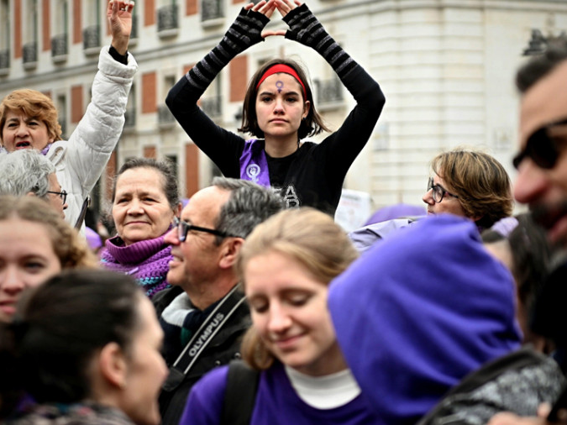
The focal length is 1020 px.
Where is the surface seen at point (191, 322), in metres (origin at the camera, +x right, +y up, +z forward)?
(-0.33, -0.39, 3.62)

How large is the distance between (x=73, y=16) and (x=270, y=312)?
123ft

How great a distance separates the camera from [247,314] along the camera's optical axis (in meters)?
3.62

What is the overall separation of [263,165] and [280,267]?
6.52ft

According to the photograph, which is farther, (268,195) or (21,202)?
(268,195)

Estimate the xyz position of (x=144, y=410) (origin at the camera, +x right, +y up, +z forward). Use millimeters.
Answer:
(-322, -457, 2342)

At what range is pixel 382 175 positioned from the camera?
90.7 feet

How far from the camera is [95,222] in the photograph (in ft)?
39.9

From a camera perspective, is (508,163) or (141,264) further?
(508,163)

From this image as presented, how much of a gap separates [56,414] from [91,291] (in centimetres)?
31

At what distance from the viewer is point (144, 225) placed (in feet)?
15.2

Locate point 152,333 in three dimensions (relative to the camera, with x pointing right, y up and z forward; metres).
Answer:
(-0.31, -0.29, 2.40)

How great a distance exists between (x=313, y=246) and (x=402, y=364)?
68 cm

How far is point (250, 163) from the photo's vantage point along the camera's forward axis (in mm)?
4803

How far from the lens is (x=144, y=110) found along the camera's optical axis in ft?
122

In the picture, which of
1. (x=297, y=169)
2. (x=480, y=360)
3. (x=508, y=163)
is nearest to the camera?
(x=480, y=360)

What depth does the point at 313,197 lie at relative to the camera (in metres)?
4.49

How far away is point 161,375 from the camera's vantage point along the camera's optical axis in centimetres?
239

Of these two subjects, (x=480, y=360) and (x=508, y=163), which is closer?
(x=480, y=360)

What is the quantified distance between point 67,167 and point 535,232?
115 inches

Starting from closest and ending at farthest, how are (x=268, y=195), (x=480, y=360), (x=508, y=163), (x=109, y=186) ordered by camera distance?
(x=480, y=360)
(x=268, y=195)
(x=109, y=186)
(x=508, y=163)

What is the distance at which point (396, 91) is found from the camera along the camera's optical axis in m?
27.3

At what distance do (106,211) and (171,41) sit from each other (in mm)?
30346
